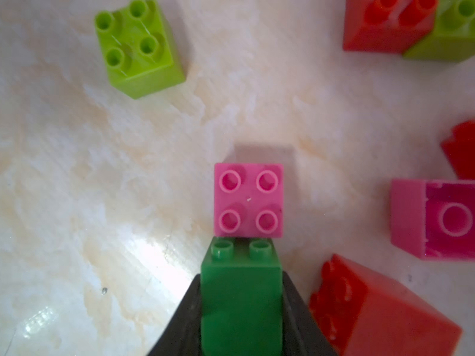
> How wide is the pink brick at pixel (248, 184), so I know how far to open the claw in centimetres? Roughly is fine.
3
